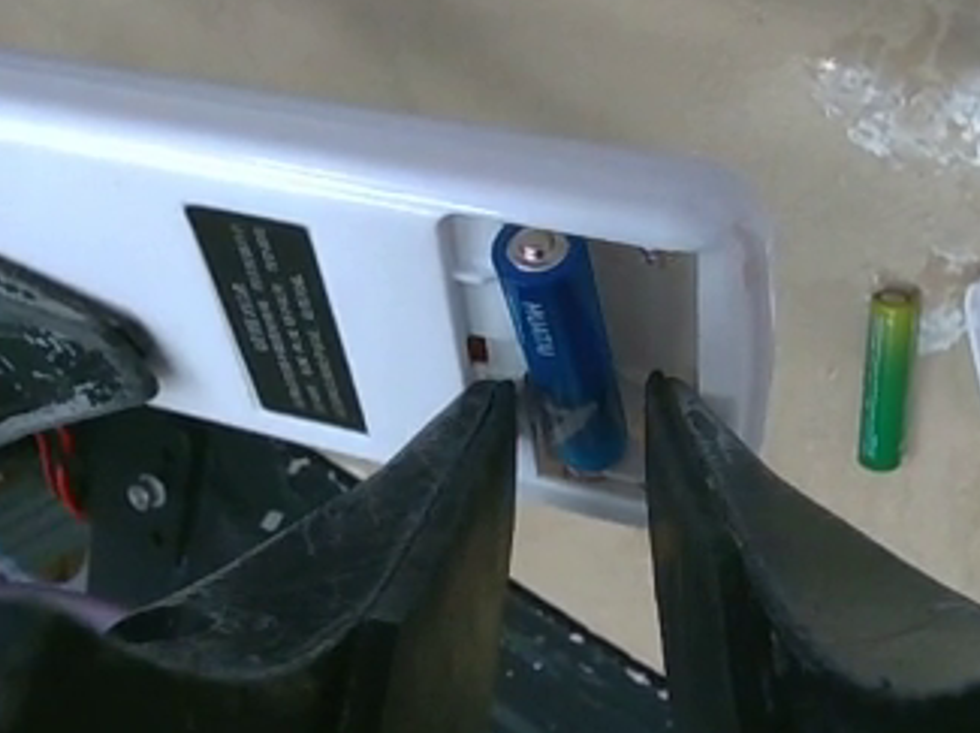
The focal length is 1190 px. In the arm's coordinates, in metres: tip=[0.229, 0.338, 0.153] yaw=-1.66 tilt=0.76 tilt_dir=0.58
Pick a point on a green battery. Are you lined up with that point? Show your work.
Green battery: at (897, 309)
Going straight down, the gripper lands at: (570, 402)
Gap right in the picture ~ 0.003 m
Gap up in the picture ~ -0.028 m (measured in the arm's xy plane; from this camera angle, the point appears above the landing spot)
Picture right, in the arm's axes = (cos(yaw), sin(yaw)) = (cos(-1.66), sin(-1.66)) = (-0.089, -0.996)
Picture up, in the arm's axes = (-sin(yaw), cos(yaw)) = (0.996, -0.089)
Move = gap right * picture right + gap up * picture up = 0.003 * (-0.089, -0.996) + (-0.028) * (0.996, -0.089) = (-0.028, 0.000) m
Goal = tip + move = (0.229, 0.338) + (-0.028, 0.000) = (0.201, 0.338) m
Distance to move = sqrt((-0.028)**2 + 0.000**2) = 0.028 m
Lined up (within 0.02 m)? 0.028 >= 0.02, so no
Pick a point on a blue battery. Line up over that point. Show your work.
Blue battery: at (541, 269)
Going straight down, the gripper lands at: (570, 402)
Gap right in the picture ~ 0.009 m (measured in the arm's xy plane; from this camera angle, the point appears left of the landing spot)
Gap up in the picture ~ 0.024 m
Picture right, in the arm's axes = (cos(yaw), sin(yaw)) = (cos(-1.66), sin(-1.66)) = (-0.089, -0.996)
Picture up, in the arm's axes = (-sin(yaw), cos(yaw)) = (0.996, -0.089)
Move = gap right * picture right + gap up * picture up = 0.009 * (-0.089, -0.996) + 0.024 * (0.996, -0.089) = (0.023, -0.011) m
Goal = tip + move = (0.229, 0.338) + (0.023, -0.011) = (0.252, 0.327) m
Distance to move = sqrt(0.023**2 + (-0.011)**2) = 0.025 m
Lined up to begin with (within 0.02 m)? 0.025 >= 0.02, so no
